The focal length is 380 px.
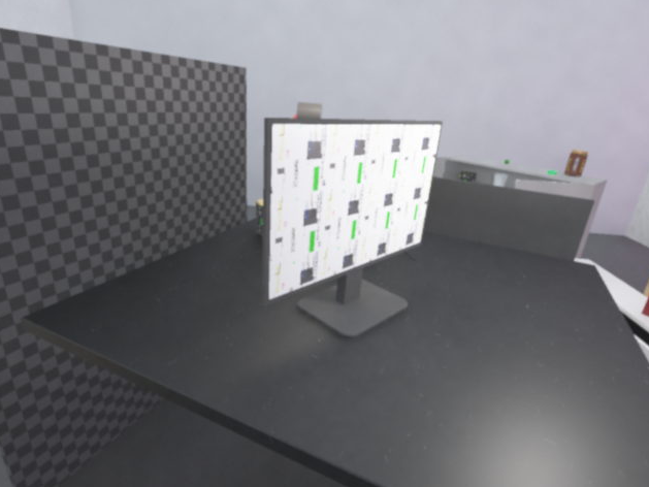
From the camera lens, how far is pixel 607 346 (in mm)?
780

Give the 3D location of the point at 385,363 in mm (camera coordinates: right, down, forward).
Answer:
(110, 217, 678)

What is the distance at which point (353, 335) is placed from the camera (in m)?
0.739

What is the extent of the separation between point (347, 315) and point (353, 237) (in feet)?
0.550

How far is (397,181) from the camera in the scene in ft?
2.695

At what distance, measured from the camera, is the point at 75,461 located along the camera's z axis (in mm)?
1182

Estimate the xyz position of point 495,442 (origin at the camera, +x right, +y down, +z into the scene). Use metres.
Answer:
(0.244, 0.283, 0.535)

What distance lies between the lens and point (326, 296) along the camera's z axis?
870 mm

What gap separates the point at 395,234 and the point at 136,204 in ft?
2.692

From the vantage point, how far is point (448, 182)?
5.326 feet

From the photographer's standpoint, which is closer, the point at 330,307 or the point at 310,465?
the point at 310,465

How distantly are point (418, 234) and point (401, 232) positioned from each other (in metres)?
0.082

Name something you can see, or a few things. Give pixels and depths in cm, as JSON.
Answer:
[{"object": "monitor", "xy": [343, 212], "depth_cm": 72.2}]

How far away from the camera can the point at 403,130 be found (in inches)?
30.72

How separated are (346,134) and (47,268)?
85.8 cm

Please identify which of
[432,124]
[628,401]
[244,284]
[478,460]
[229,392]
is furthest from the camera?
[244,284]

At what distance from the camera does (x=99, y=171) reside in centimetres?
105.0

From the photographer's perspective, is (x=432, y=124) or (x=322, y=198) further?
(x=432, y=124)
